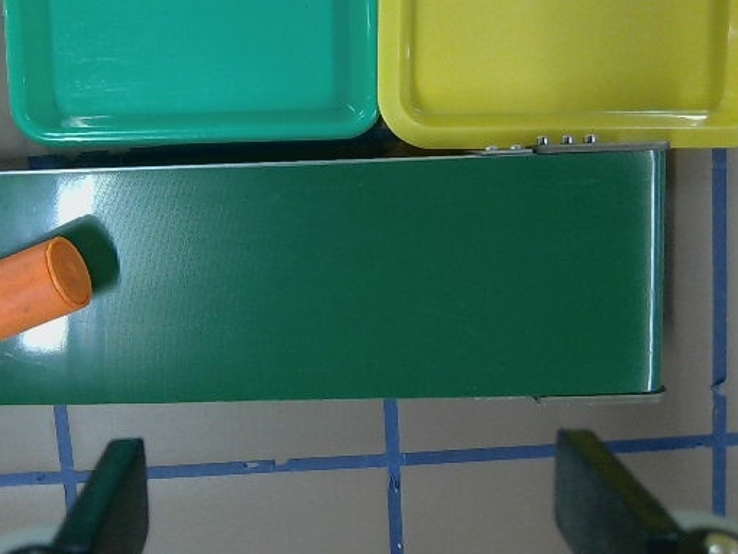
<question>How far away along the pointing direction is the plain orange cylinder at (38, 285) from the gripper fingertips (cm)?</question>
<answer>23.3 cm.</answer>
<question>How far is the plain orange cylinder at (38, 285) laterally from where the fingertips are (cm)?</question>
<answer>16.4 cm left.</answer>
